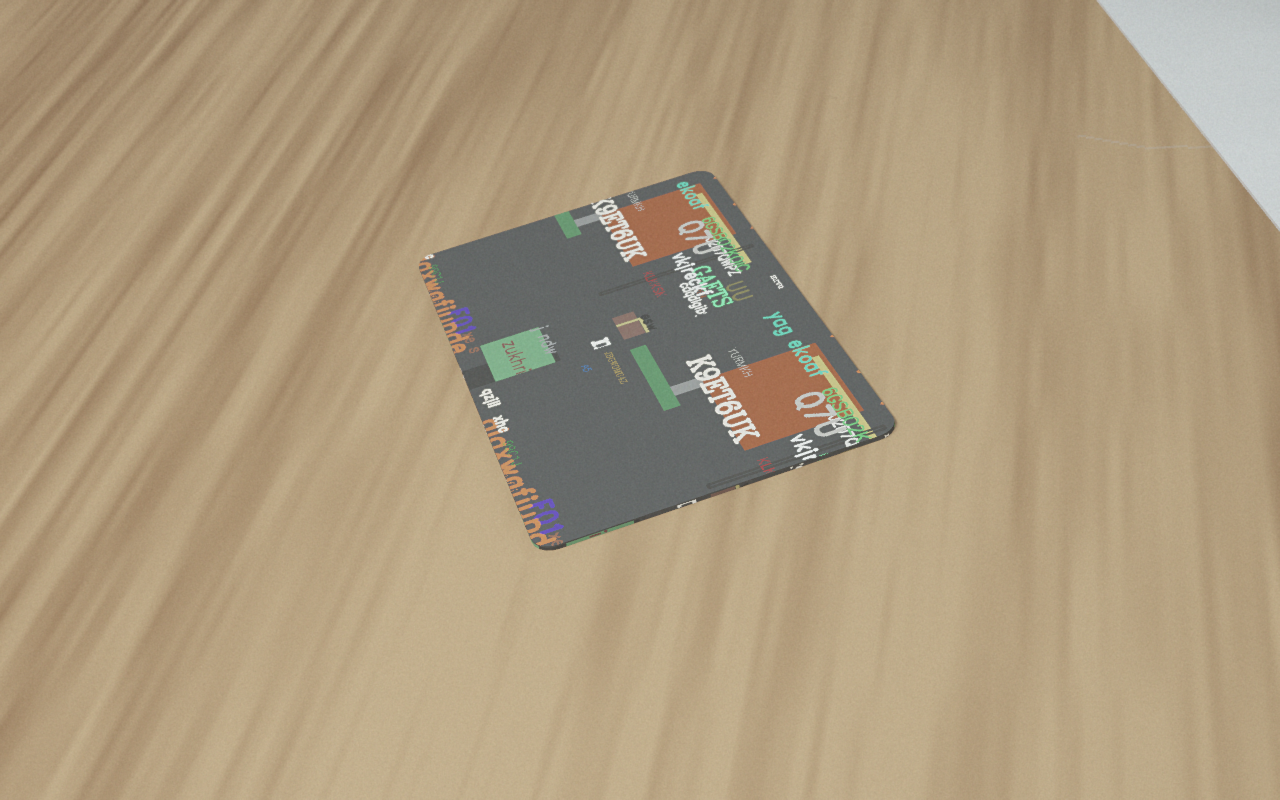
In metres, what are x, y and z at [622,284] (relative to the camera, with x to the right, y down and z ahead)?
(-0.003, -0.019, 0.308)

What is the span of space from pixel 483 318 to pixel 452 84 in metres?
0.09

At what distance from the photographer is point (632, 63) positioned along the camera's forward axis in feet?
1.23

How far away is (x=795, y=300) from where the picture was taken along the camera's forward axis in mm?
295

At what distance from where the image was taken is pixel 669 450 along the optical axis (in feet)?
0.89

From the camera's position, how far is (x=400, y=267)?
1.072 ft

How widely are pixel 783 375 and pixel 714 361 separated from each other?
0.01 m

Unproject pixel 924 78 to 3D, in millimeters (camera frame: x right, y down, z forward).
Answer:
(52, -59, 347)

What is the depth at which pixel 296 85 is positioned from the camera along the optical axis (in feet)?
1.29

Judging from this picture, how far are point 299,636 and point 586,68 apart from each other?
16.0cm

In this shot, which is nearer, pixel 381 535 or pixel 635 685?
pixel 635 685

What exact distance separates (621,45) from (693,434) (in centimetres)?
13.4

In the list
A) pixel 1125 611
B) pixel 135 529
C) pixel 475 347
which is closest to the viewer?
pixel 1125 611

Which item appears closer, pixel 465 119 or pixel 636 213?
pixel 636 213

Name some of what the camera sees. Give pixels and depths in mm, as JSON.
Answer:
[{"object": "card", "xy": [643, 359], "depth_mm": 290}]

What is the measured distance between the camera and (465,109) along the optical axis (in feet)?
1.22

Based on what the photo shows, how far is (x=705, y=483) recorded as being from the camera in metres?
0.26

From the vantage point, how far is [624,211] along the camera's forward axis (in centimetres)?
32.7
